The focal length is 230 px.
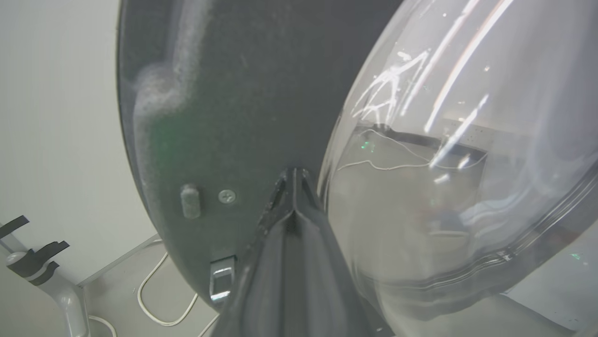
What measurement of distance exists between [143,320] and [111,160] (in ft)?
1.443

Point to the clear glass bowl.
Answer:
(457, 163)

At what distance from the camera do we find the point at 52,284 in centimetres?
55.0

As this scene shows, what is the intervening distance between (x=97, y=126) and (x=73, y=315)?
19.90 inches

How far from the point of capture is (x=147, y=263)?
0.746m

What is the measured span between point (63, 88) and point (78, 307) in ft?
1.872

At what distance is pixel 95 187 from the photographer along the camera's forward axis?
557 millimetres

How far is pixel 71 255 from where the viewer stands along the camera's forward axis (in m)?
0.583

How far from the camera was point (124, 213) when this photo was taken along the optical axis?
0.638m

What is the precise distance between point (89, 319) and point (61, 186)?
1.323 ft

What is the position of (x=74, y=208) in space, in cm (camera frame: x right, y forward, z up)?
(-55.0, 54.7, -11.6)

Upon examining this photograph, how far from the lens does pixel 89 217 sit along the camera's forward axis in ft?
1.901

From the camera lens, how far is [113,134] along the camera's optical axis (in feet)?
1.746

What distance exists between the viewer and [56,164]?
0.483 meters

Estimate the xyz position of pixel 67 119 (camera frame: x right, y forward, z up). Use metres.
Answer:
(-0.483, 0.463, 0.091)
